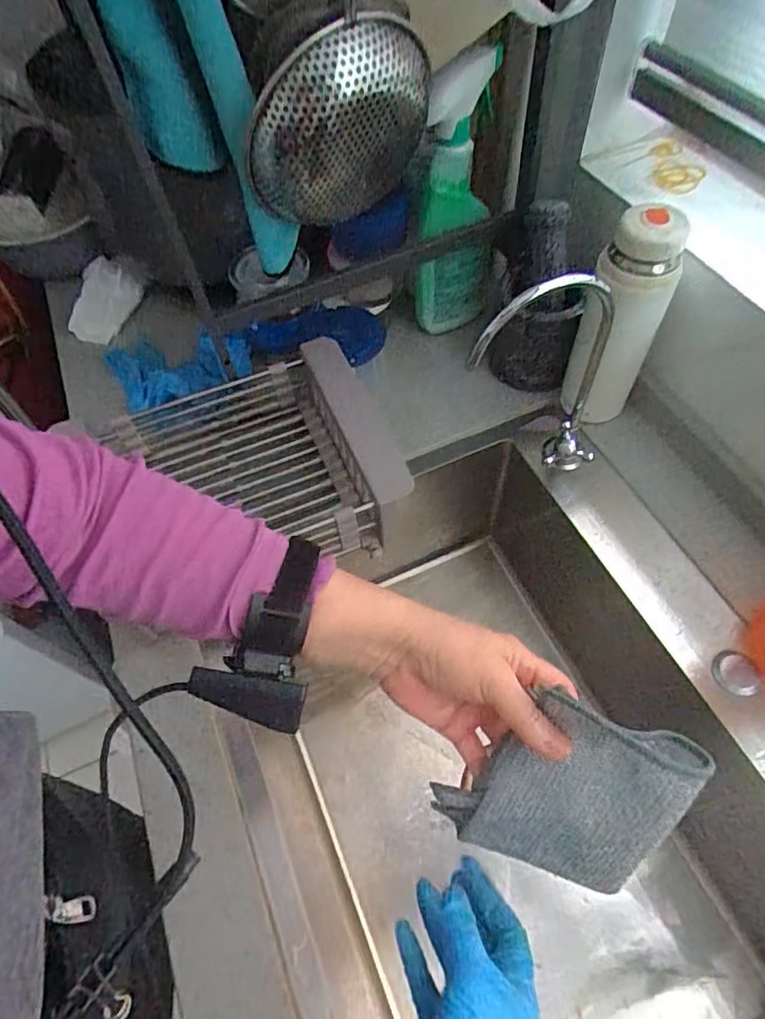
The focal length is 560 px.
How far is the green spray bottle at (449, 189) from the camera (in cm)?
61.3
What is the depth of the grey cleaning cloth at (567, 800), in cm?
34.6
